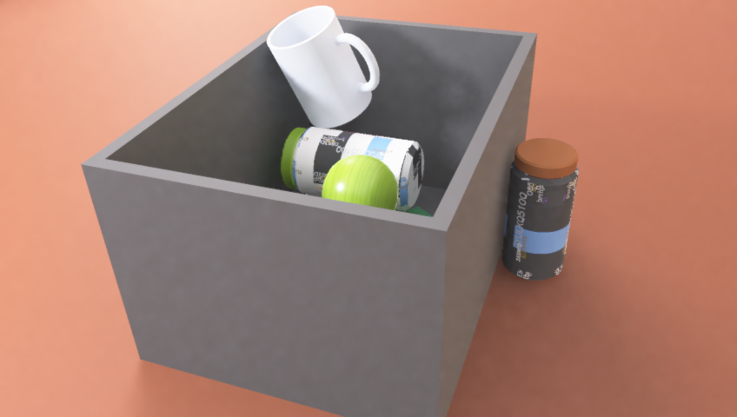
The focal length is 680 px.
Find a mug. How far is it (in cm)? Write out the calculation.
Location: (323, 66)
Edge pixels: (299, 12), (357, 116)
Size in pixels = sqrt((357 - 299)^2 + (116 - 12)^2) = 119 px
True size: about 13.7 cm
Depth = focal length * true size / size in pixels = 680 * 13.7 / 119 = 78.3 cm
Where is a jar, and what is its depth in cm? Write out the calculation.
Location: (539, 208)
Edge pixels: (526, 279), (549, 138)
Size in pixels = sqrt((549 - 526)^2 + (279 - 138)^2) = 143 px
True size: about 15.4 cm
Depth = focal length * true size / size in pixels = 680 * 15.4 / 143 = 73.2 cm
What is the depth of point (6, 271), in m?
0.787
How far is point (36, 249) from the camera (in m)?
0.820
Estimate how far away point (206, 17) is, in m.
1.540
